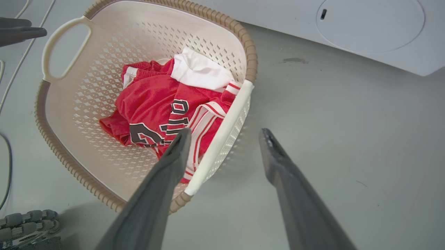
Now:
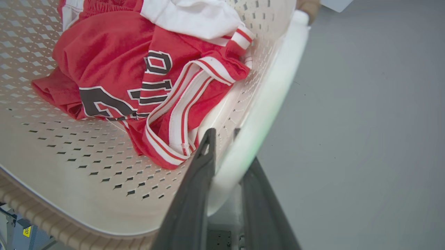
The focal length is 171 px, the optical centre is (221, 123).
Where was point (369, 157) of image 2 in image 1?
[369, 196]
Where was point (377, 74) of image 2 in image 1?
[372, 123]
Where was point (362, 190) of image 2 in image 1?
[363, 228]
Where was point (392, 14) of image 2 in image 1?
[385, 73]
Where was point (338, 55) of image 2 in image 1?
[335, 107]
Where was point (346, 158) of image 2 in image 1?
[346, 195]
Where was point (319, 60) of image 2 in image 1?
[319, 110]
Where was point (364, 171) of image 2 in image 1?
[364, 209]
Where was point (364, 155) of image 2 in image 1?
[364, 194]
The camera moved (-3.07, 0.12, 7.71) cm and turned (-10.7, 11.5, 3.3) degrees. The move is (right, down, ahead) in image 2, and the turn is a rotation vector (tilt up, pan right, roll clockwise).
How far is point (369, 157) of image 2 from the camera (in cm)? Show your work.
Match in image 1: (369, 196)
Lens distortion: too large to triangulate
Depth ~ 22.9 cm
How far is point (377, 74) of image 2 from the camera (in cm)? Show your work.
Match in image 1: (372, 123)
Lens distortion: too large to triangulate
Depth ~ 22.7 cm
